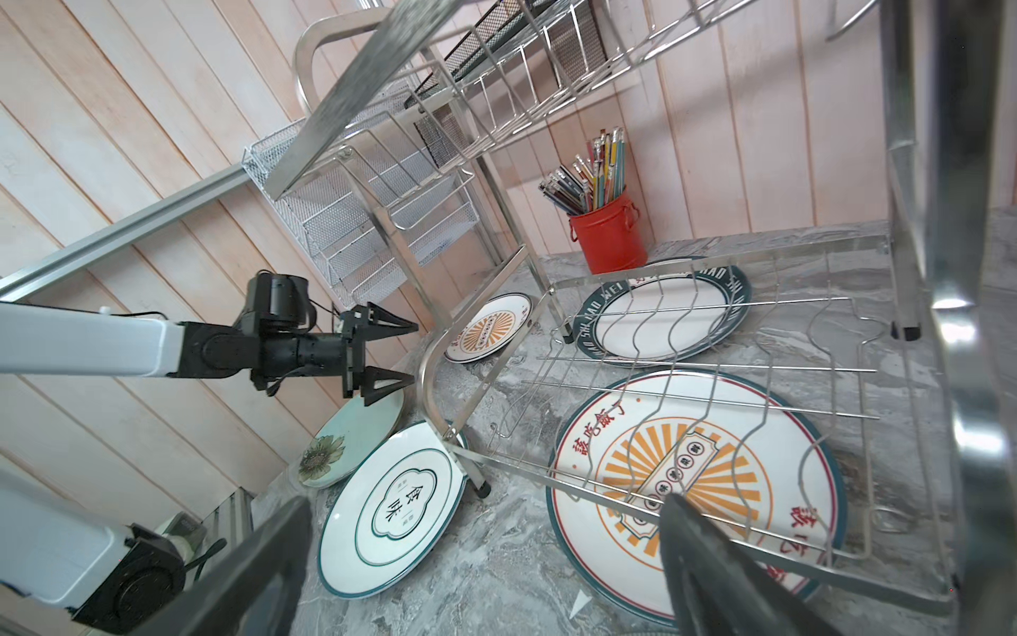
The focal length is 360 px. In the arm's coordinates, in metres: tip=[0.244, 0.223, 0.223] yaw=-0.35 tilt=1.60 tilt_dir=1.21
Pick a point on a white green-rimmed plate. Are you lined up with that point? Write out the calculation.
White green-rimmed plate: at (676, 458)
Going straight down, the gripper lands: below the image
Error right in the image ≈ 0.076 m
Error up in the image ≈ 0.154 m
Image right, in the arm's axes = (cos(yaw), sin(yaw)) = (cos(-0.35), sin(-0.35)) = (0.939, -0.343)
Image up, in the arm's axes = (-sin(yaw), cos(yaw)) = (0.343, 0.939)
Move = error right × image right + error up × image up = 0.076 × (0.939, -0.343) + 0.154 × (0.343, 0.939) = (0.124, 0.119) m
Target = tip + move = (0.244, 0.223) + (0.124, 0.119) = (0.368, 0.342) m
Distance to move = √(0.124² + 0.119²) = 0.172 m
Lined up (within 0.02 m)? 0.172 ≥ 0.02, so no
